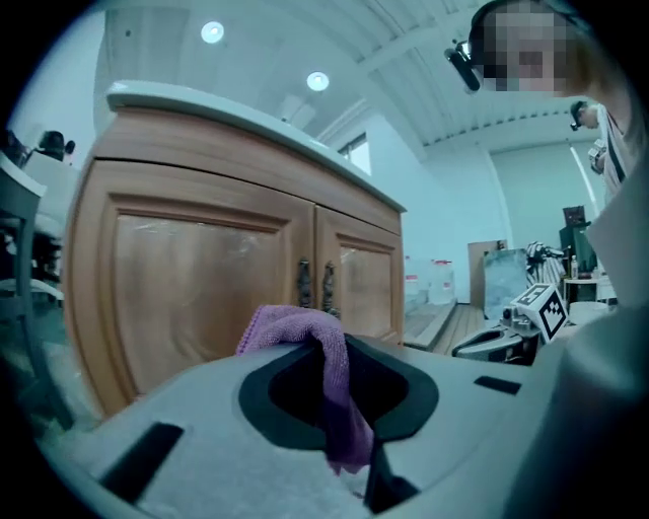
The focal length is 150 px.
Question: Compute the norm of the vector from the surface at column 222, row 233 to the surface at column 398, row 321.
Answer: Approx. 40.3 cm

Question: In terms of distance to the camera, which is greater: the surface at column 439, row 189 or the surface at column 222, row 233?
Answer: The surface at column 439, row 189

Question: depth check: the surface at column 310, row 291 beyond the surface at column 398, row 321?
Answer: No

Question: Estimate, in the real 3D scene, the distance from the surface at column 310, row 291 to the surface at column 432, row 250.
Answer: Approx. 277.0 cm

